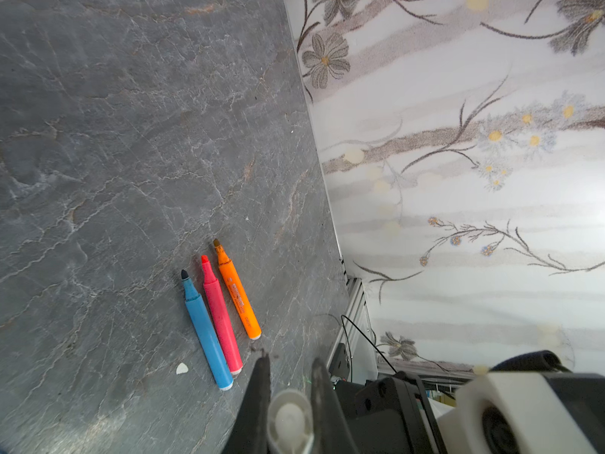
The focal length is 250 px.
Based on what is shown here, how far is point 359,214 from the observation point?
2.147 feet

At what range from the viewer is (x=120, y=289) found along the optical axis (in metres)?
0.18

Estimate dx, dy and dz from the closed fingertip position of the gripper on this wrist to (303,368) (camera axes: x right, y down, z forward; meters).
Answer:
(0.006, 0.161, 0.312)

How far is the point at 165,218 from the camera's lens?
216mm

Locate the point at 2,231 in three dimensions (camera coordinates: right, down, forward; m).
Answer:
(-0.164, 0.002, 0.130)

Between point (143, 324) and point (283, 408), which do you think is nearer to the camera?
point (283, 408)

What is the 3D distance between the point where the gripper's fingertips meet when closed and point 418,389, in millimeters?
119

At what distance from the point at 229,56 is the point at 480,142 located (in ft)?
1.56

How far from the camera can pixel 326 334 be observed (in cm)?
49.6

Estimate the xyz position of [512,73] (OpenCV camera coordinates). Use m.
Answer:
(0.359, -0.247, 0.453)

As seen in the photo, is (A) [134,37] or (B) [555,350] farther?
(B) [555,350]

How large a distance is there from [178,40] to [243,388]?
35.0 centimetres

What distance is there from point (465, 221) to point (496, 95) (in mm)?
231

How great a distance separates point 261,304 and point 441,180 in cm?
45.7

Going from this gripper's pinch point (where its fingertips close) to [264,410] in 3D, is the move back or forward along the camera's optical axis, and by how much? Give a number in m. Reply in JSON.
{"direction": "back", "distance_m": 0.027}

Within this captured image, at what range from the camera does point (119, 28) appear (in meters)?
0.19

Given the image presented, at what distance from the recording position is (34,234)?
0.462 ft

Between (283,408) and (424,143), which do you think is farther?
(424,143)

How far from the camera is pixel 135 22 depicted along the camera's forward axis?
20.6 centimetres

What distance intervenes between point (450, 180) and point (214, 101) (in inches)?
19.34

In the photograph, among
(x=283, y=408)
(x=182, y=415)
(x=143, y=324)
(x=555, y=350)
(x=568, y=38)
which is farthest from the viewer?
(x=555, y=350)

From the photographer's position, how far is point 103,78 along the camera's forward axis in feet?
0.59

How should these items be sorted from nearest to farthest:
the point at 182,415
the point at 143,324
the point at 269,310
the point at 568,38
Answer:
the point at 143,324
the point at 182,415
the point at 269,310
the point at 568,38

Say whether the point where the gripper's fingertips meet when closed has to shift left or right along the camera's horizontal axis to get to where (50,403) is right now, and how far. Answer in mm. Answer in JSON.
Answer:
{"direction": "left", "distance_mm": 143}

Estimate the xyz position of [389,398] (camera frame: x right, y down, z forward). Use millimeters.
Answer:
(53, 98, 159)

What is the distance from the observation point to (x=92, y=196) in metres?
0.17

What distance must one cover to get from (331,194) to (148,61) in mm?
496
